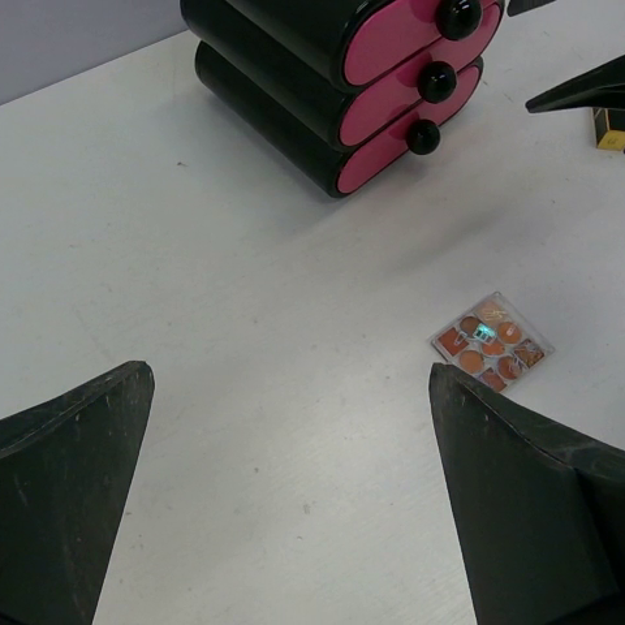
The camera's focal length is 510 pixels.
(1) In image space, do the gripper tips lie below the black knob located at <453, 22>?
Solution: yes
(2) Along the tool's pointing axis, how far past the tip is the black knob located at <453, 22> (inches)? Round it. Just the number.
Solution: 11
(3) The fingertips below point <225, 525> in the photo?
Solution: no
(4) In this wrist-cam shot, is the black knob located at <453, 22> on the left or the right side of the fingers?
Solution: right
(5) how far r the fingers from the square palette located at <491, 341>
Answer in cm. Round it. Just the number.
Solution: 30
